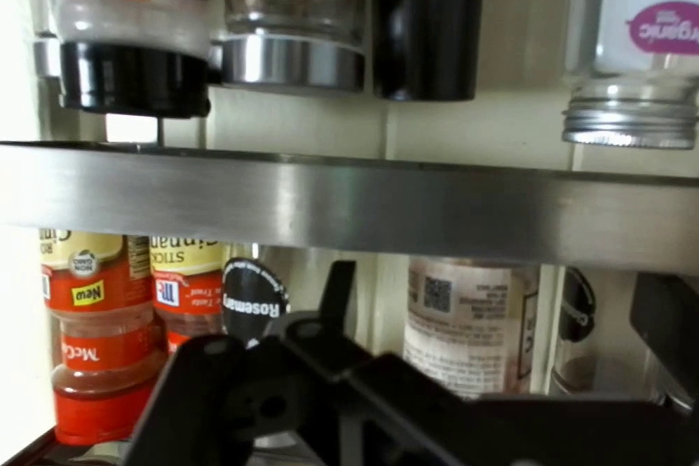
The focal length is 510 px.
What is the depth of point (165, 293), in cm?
19.9
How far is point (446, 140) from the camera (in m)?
0.229
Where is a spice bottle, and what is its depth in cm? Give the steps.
Pixel: (465, 333)
Edges: (404, 323), (534, 333)
Apparent size = sqrt((534 - 404)**2 + (333 - 323)**2) = 130 px
Real size ~ 4.2 cm
Depth = focal length * real size / apparent size = 510 * 4.2 / 130 = 16.5 cm
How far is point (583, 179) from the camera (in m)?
0.143
